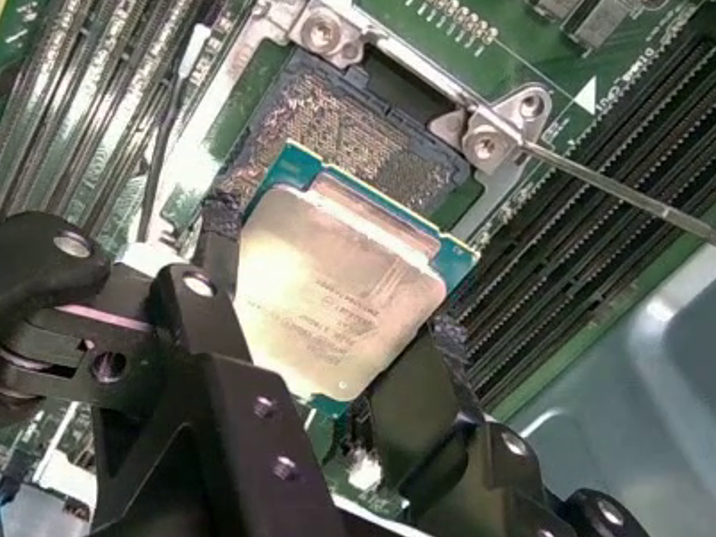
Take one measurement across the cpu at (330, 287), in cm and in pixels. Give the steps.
Actual size ≈ 4.2 cm
Edges: (240, 232), (411, 337)
Size in pixels = sqrt((411 - 240)^2 + (337 - 232)^2) = 201 px
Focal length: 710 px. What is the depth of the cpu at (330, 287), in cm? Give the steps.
Distance = focal length * actual size / size in pixels = 710 * 4.2 / 201 = 14.8 cm
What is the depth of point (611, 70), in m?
0.16
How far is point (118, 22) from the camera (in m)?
0.16
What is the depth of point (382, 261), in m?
0.14
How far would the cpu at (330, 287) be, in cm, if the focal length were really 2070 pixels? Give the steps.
Distance = focal length * actual size / size in pixels = 2070 * 4.2 / 201 = 43.3 cm
